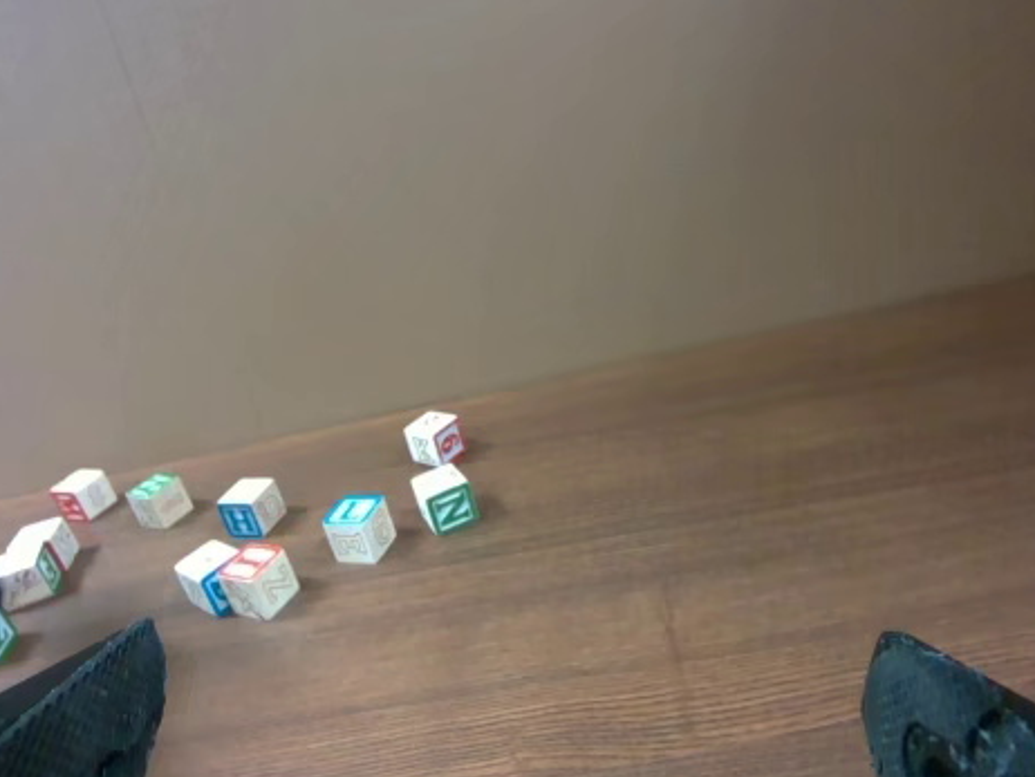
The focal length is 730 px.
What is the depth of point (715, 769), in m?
0.276
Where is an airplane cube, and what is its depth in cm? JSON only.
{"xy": [359, 531], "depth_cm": 43.5}
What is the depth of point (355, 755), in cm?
31.6
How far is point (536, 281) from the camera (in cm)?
61.1
